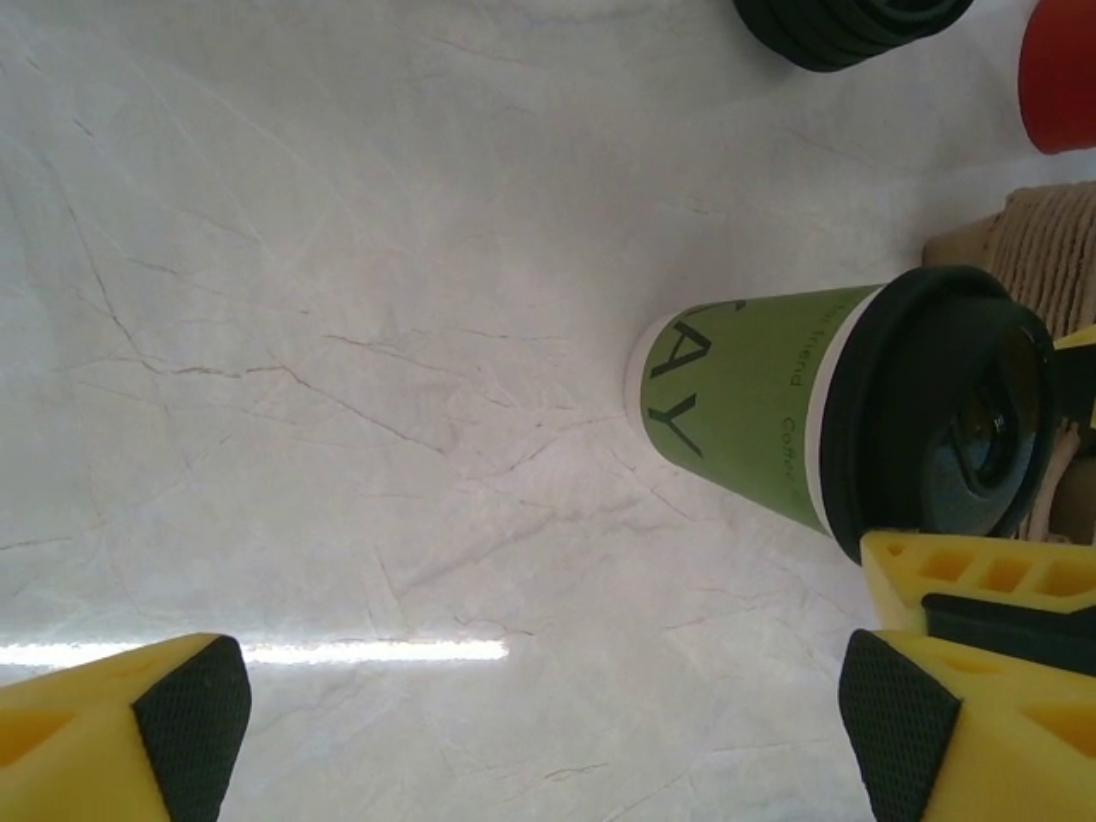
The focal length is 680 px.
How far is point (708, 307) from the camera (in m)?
0.25
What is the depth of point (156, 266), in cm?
17.7
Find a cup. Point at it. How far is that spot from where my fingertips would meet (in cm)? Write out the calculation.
Where the fingertips would meet: pixel (544, 667), depth ~ 9.3 cm
Cup: pixel (865, 410), depth ~ 16.8 cm
Forward = object depth - fingertip depth = 16.8 - 9.3 = 7.5 cm
Right of the fingertips ~ 8.1 cm
Down from the fingertips ~ -3.6 cm
Total distance = sqrt(forward**2 + right**2 + down**2) = sqrt(7.5**2 + 8.1**2 + (-3.6)**2) = 11.6 cm
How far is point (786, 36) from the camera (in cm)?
24.9
